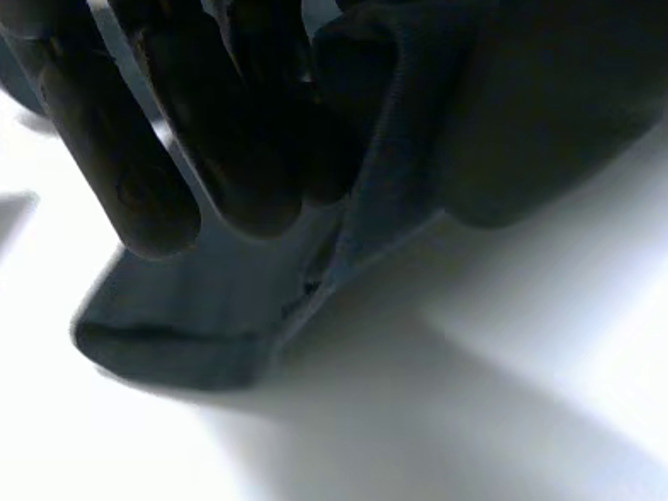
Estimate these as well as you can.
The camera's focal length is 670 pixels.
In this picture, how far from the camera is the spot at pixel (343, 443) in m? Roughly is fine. 0.19
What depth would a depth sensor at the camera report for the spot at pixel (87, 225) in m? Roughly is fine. 0.36
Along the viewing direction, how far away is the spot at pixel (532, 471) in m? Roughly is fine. 0.17
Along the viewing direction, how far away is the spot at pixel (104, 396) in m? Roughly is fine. 0.25
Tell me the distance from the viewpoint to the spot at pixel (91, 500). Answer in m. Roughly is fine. 0.22
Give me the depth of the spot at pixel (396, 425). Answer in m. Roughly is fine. 0.19
